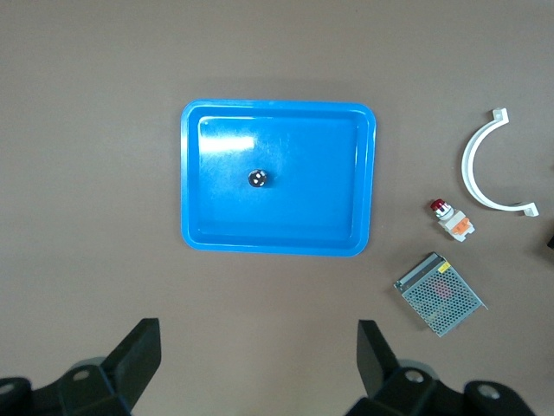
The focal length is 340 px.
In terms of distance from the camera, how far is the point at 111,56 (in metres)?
0.592

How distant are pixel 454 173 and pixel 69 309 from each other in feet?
2.556

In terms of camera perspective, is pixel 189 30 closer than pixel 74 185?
Yes

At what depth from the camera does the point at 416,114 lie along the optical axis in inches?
23.15

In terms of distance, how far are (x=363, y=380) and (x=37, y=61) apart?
0.740m

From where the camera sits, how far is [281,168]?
608mm

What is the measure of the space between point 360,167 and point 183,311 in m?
0.433

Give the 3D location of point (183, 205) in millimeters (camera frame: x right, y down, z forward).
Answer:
(-171, -10, 597)

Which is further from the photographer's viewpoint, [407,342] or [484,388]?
[407,342]

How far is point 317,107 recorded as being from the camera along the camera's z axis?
0.563m

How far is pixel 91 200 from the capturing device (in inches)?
24.77

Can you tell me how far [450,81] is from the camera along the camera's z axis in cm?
57.8

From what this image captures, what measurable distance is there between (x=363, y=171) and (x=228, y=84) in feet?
0.930

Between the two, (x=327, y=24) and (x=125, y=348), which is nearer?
(x=125, y=348)

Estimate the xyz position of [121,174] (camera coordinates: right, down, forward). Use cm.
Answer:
(-29.4, -6.9, 62.0)

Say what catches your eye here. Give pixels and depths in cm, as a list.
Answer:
- blue tray (216, 225): 62.6 cm

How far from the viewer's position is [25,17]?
589 millimetres

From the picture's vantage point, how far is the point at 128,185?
2.044 feet
